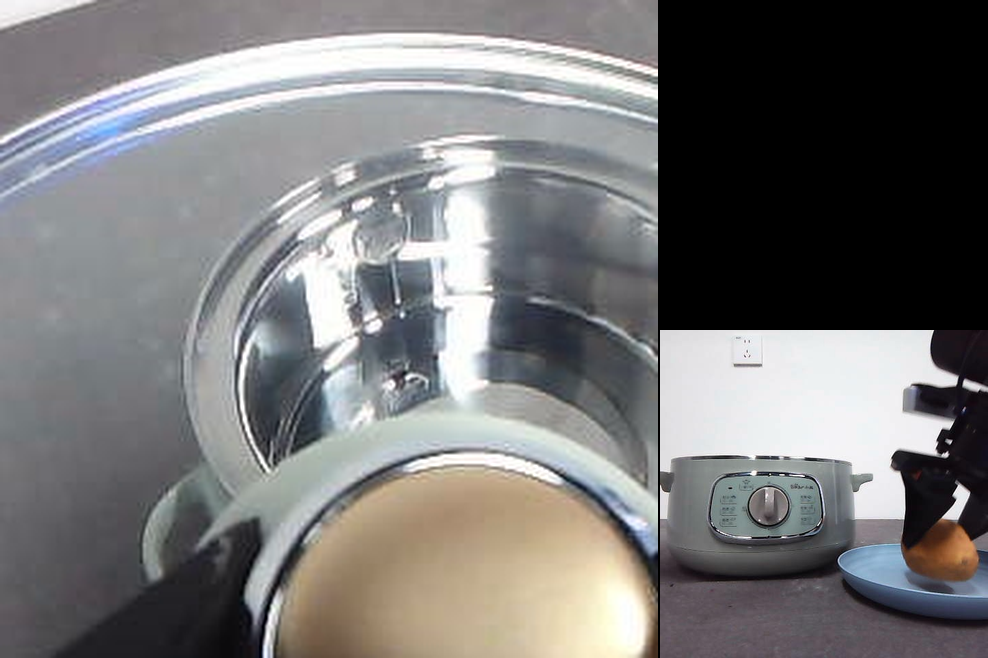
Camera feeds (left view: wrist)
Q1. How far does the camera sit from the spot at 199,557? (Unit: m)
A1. It's 0.121 m away.

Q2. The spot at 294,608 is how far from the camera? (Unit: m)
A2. About 0.111 m.

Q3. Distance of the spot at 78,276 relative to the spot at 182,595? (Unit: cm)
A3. Roughly 56.3 cm.

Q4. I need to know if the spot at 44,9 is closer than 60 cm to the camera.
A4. Nope.

